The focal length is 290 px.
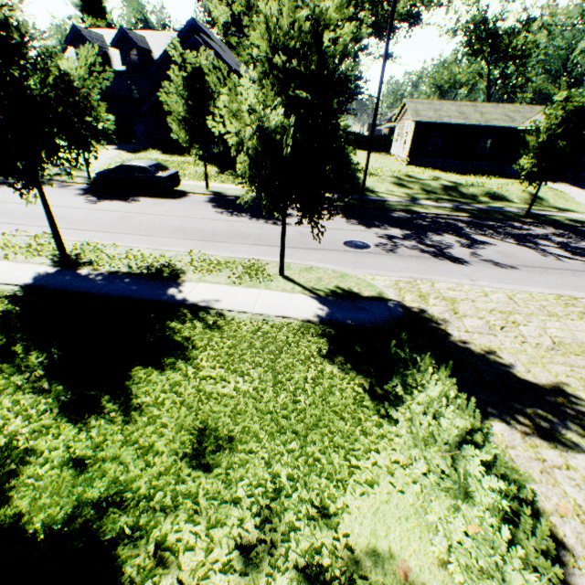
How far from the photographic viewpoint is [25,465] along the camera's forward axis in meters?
3.30

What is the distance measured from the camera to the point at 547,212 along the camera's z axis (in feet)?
60.9

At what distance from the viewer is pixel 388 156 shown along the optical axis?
43.2m

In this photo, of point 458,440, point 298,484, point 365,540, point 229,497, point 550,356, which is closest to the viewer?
point 365,540

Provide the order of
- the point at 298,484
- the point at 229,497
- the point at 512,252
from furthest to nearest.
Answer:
the point at 512,252, the point at 298,484, the point at 229,497

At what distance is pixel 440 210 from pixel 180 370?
17352 millimetres

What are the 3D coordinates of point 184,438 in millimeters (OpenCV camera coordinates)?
(-1390, 1871, 3754)

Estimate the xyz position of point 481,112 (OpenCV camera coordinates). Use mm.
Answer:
(19934, -18969, 30891)

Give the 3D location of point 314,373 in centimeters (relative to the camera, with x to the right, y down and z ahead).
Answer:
(39, 142, 512)

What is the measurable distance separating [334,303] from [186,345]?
3.68m

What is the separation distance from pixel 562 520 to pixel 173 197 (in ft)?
60.7

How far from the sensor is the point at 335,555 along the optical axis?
270 centimetres

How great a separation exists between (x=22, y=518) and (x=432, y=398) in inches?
187

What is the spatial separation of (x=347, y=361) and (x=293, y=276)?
146 inches

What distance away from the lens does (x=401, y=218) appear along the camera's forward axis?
15570 millimetres

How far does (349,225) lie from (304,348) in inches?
374

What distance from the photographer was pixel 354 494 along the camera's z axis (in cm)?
328

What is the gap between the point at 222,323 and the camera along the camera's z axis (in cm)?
646

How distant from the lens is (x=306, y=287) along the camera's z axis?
321 inches

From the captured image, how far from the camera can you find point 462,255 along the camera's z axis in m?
11.2

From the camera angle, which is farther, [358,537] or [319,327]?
[319,327]

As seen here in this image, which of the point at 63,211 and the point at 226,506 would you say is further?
the point at 63,211
